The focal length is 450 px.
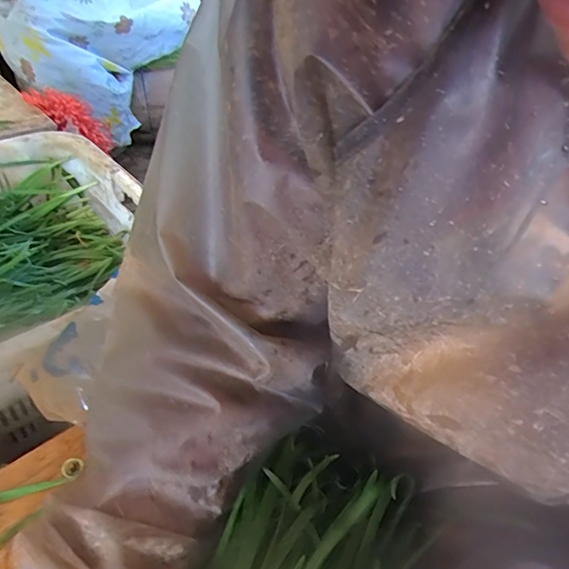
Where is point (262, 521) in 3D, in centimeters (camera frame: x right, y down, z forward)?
(-1.6, 16.7, 32.7)

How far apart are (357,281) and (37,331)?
0.403m

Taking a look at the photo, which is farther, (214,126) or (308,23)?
(214,126)

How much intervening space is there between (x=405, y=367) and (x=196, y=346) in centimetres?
12.8

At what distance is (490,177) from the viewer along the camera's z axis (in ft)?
0.571

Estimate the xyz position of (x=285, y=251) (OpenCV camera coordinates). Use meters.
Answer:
(0.000, -0.019, 0.259)

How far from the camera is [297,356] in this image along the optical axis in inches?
11.04

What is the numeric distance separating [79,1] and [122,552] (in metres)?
1.374

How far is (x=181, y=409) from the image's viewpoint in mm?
283

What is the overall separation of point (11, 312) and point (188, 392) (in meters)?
0.450

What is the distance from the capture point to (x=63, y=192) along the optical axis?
0.830m

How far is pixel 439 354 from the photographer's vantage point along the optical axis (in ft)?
0.758

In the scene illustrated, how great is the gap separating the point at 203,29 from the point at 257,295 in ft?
0.501

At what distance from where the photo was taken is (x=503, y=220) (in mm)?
177

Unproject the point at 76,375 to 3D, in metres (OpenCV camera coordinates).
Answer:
(-0.175, 0.076, 0.380)

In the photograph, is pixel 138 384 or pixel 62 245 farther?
pixel 62 245

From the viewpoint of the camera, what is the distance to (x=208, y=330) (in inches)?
11.72

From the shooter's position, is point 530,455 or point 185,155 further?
point 185,155

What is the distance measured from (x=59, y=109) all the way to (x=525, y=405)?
3.558ft

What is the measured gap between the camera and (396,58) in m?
0.154

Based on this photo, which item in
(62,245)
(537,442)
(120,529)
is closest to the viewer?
(537,442)

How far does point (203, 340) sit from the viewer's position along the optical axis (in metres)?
0.293

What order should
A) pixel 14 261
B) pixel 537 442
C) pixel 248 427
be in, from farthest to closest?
pixel 14 261, pixel 248 427, pixel 537 442
